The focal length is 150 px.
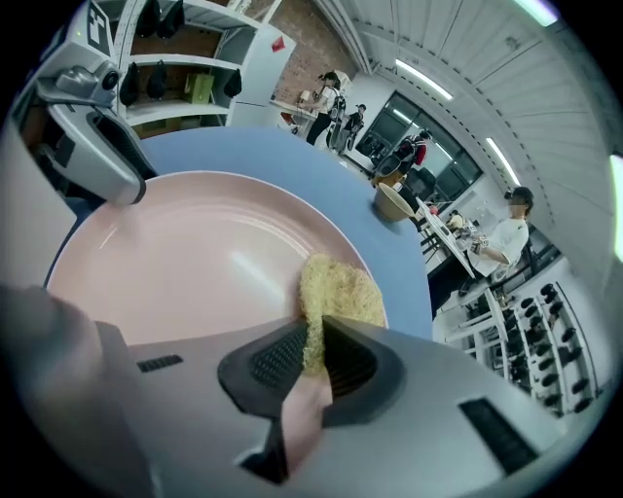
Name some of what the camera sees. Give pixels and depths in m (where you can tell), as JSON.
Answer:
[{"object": "bowl", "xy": [395, 202]}, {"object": "yellow sponge", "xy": [335, 291], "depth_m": 0.116}]

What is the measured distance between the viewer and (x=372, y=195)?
38.6cm

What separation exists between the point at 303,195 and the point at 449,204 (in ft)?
17.05

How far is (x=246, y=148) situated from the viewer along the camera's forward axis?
24.9 cm

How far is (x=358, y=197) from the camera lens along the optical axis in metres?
0.33

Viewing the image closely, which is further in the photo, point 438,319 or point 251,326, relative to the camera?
point 438,319

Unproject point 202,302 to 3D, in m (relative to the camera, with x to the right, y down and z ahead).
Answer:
(-0.082, 0.042, 0.086)

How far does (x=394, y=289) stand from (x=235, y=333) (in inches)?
8.21

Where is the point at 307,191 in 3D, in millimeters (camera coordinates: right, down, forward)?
(-16, -91, 247)

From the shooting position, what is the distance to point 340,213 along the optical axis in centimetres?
25.0

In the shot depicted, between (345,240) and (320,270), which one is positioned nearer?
(320,270)

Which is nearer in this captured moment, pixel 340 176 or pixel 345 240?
pixel 345 240

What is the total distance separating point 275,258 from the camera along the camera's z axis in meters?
0.13

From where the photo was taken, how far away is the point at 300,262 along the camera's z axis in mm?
142

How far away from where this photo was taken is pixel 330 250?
0.497 ft

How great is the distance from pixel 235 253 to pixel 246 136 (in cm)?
32.2

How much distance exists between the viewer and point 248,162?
0.22m

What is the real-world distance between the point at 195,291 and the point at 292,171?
0.26m
